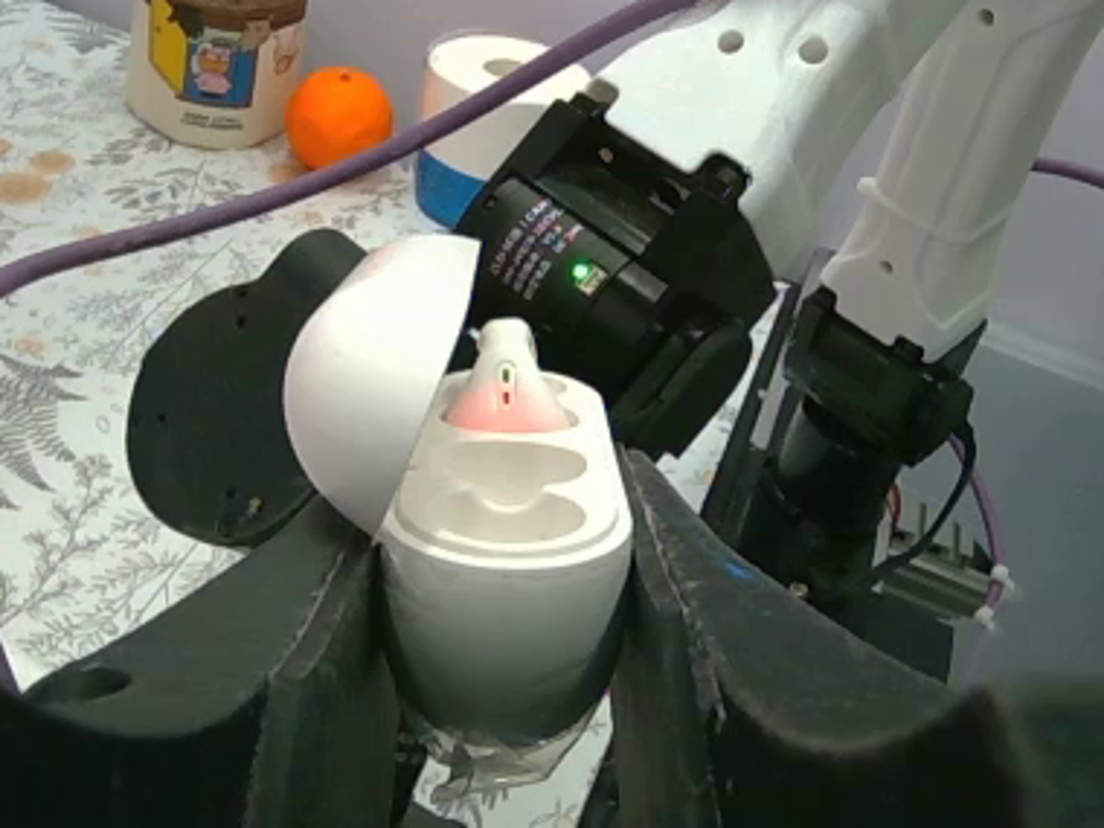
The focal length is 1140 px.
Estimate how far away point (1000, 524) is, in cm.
66.1
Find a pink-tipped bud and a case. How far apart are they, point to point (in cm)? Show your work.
Pink-tipped bud: at (498, 393), depth ≈ 12.8 cm
Case: at (483, 527), depth ≈ 11.4 cm
Gap in the image plane ≈ 1.3 cm
Depth gap = 12.8 - 11.4 = 1.4 cm
Straight-line distance = √(gap in the image plane² + depth gap²) = √(1.3² + 1.4²) = 1.9 cm
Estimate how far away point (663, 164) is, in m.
0.296
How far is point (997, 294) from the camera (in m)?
0.835
